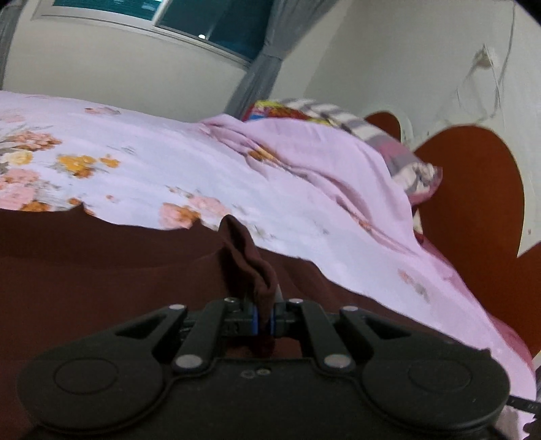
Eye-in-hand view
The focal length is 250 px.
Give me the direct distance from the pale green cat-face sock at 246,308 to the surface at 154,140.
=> not in view
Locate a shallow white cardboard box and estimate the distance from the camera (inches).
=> shallow white cardboard box not visible
Please estimate how far the surface at 69,216 lies from the surface at 422,290.
=> 25.7 in
Say which is more distant from the camera: the surface at 256,400 or the surface at 162,315.
=> the surface at 162,315
Could you estimate how far the dark brown garment at 101,271 is from the camera?
=> 6.7 in
